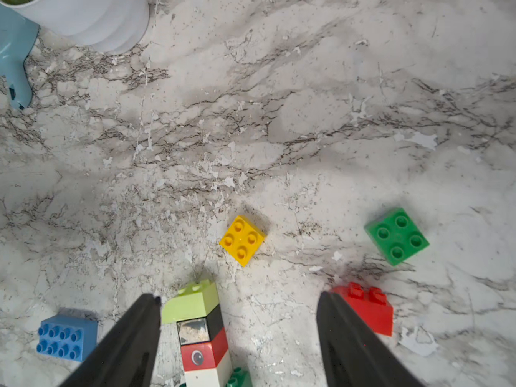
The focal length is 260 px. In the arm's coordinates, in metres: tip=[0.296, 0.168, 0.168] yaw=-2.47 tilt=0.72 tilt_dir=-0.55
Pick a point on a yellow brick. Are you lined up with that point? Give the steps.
Yellow brick: at (241, 241)
Where the gripper would land if lowered straight down: (282, 255)
Error right in the image ≈ -0.034 m
Error up in the image ≈ 0.013 m
Image right, in the arm's axes = (cos(yaw), sin(yaw)) = (cos(-2.47), sin(-2.47)) = (-0.783, -0.622)
Image up, in the arm's axes = (-sin(yaw), cos(yaw)) = (0.622, -0.783)
Move = error right * image right + error up * image up = -0.034 * (-0.783, -0.622) + 0.013 * (0.622, -0.783) = (0.035, 0.011) m
Target = tip + move = (0.296, 0.168) + (0.035, 0.011) = (0.331, 0.179) m
Distance to move = sqrt(0.035^2 + 0.011^2) = 0.037 m
Lined up (within 0.02 m)? 0.037 >= 0.02, so no
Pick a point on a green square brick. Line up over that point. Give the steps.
Green square brick: at (395, 233)
Where the gripper would land if lowered straight down: (282, 255)
Error right in the image ≈ 0.091 m
Error up in the image ≈ 0.022 m
Image right, in the arm's axes = (cos(yaw), sin(yaw)) = (cos(-2.47), sin(-2.47)) = (-0.783, -0.622)
Image up, in the arm's axes = (-sin(yaw), cos(yaw)) = (0.622, -0.783)
Move = error right * image right + error up * image up = 0.091 * (-0.783, -0.622) + 0.022 * (0.622, -0.783) = (-0.058, -0.074) m
Target = tip + move = (0.296, 0.168) + (-0.058, -0.074) = (0.238, 0.094) m
Distance to move = sqrt((-0.058)^2 + (-0.074)^2) = 0.094 m
Lined up to begin with (within 0.02 m)? 0.094 >= 0.02, so no
